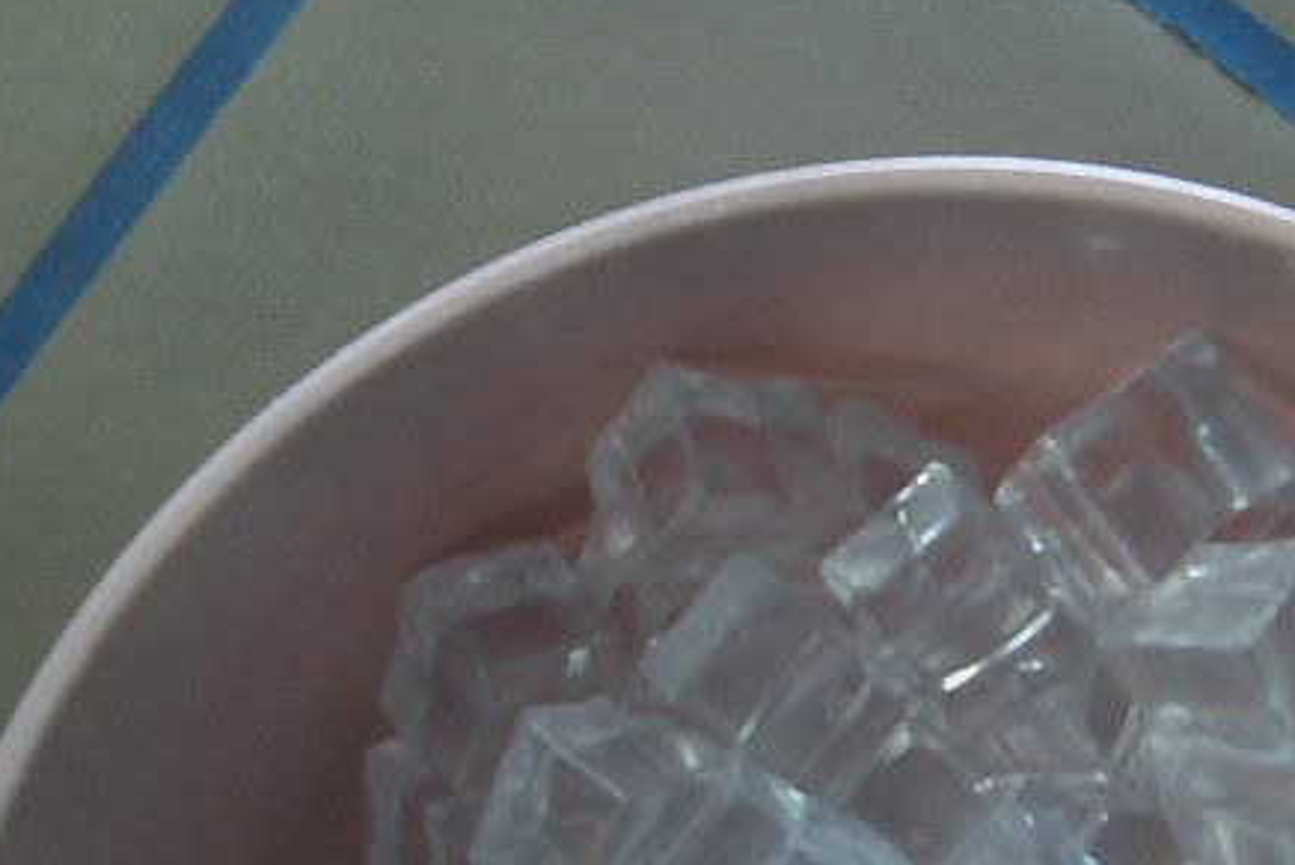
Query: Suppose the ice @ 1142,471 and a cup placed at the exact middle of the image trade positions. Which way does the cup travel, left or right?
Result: right
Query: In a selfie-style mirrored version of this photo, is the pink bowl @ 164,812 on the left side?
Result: no
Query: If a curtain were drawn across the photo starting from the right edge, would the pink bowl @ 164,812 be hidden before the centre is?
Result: no
